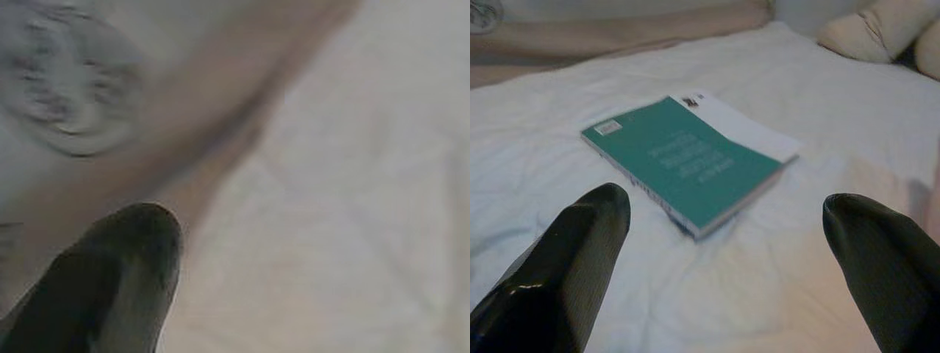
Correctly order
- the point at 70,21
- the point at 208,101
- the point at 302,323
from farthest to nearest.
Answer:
the point at 208,101, the point at 70,21, the point at 302,323

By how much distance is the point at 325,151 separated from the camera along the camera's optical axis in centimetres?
43.2

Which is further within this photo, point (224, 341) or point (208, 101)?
point (208, 101)

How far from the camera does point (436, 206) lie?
1.137 feet

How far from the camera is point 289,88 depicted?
1.774 feet

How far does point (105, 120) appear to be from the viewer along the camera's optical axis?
1.328 feet

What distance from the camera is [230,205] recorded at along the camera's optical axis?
0.406 meters

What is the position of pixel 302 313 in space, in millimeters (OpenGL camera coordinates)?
(34, -70, -305)

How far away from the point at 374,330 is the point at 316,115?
23.4cm

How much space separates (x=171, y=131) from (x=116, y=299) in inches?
15.32

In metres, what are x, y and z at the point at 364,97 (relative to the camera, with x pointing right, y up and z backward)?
(0.106, 0.065, -0.490)

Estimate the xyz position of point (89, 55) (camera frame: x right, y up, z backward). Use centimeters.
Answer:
(-9.3, 7.8, -40.1)

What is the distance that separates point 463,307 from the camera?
279 mm

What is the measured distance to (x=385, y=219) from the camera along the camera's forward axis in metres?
0.349

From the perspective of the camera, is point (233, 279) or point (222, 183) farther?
point (222, 183)

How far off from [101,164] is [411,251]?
20.1 cm

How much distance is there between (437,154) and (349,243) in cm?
10.0

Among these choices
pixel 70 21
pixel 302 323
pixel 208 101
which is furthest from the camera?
pixel 208 101

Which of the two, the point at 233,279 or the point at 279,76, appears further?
the point at 279,76

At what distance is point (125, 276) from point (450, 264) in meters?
0.262

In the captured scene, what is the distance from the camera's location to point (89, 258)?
0.079m

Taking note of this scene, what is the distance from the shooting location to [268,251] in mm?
354

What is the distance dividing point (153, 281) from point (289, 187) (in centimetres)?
31.8
